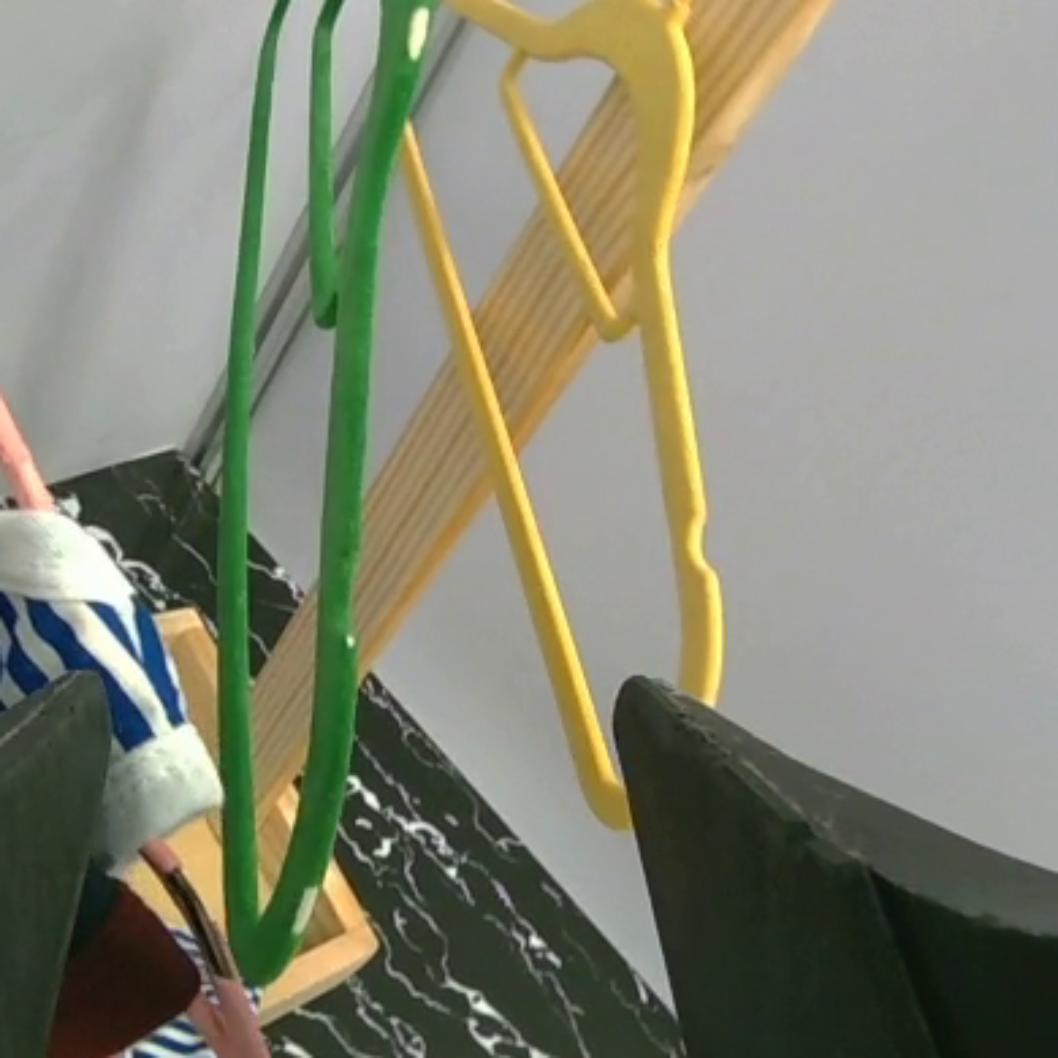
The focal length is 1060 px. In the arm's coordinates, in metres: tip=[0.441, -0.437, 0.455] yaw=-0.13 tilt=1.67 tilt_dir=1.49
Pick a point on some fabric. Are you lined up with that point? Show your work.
Fabric: at (4, 600)
Where the gripper would land if it went straight down: below the picture
Error right in the picture ≈ -0.050 m
Error up in the picture ≈ 0.015 m
Picture right, in the arm's axes = (cos(yaw), sin(yaw)) = (cos(-0.13), sin(-0.13)) = (0.992, -0.130)
Picture up, in the arm's axes = (-sin(yaw), cos(yaw)) = (0.130, 0.992)
Move = error right * picture right + error up * picture up = -0.050 * (0.992, -0.130) + 0.015 * (0.130, 0.992) = (-0.048, 0.021) m
New position = tip + move = (0.441, -0.437) + (-0.048, 0.021) = (0.393, -0.416) m
Distance to move = sqrt((-0.048)^2 + 0.021^2) = 0.052 m
Lined up (within 0.02 m)? 0.052 >= 0.02, so no
